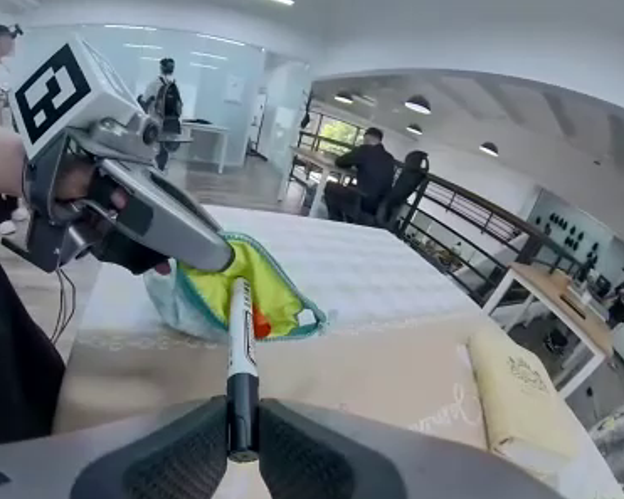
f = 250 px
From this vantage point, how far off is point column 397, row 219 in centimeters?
~248.0 centimeters
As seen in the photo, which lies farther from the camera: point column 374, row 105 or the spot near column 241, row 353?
point column 374, row 105
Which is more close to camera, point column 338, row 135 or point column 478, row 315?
point column 478, row 315
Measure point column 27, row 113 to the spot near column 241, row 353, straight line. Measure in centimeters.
~20.1 centimeters
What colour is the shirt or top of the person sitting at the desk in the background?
The seated person's top is black.
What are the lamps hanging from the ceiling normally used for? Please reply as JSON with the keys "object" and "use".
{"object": "hanging ceiling lamps", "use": "lighting up the room"}
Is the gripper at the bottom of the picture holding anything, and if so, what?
Yes, it's holding a white and black marker pen between its dark, textured fingers.
